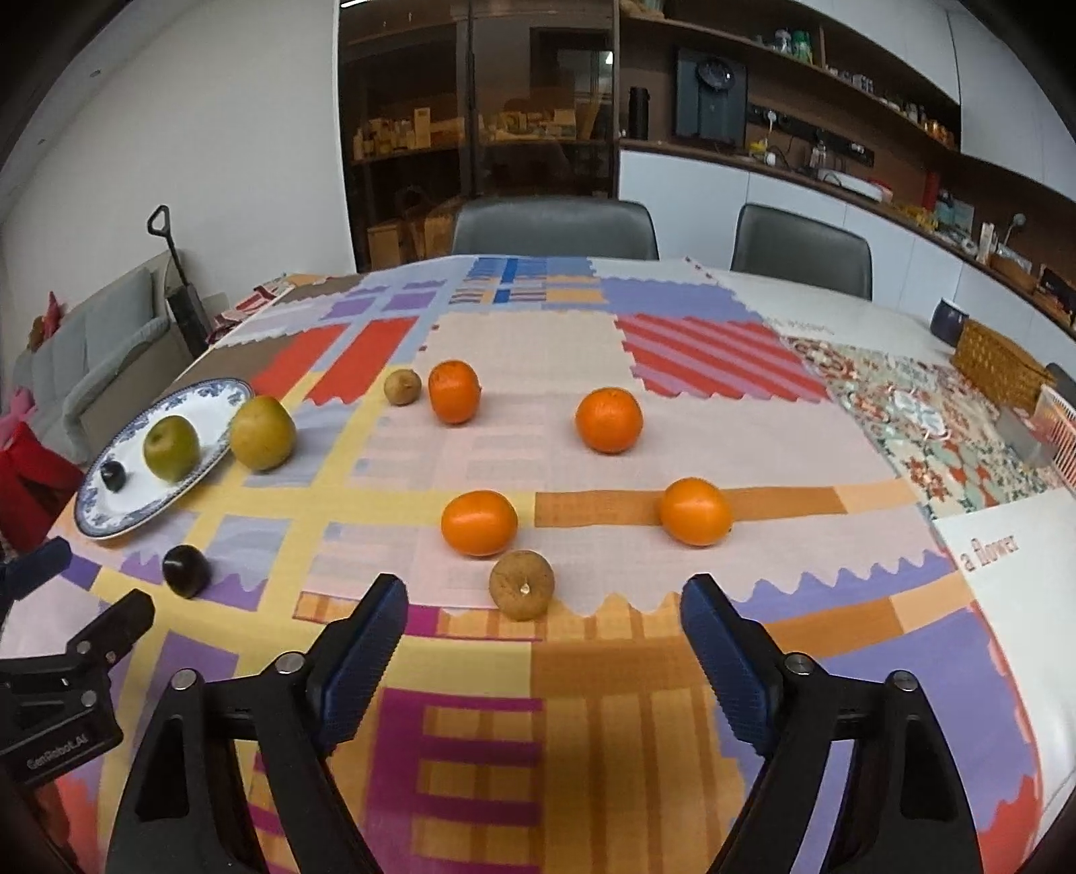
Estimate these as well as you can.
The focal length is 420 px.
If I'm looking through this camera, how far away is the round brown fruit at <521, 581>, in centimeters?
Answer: 15.6 cm
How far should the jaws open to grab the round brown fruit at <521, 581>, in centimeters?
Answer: 2.6 cm
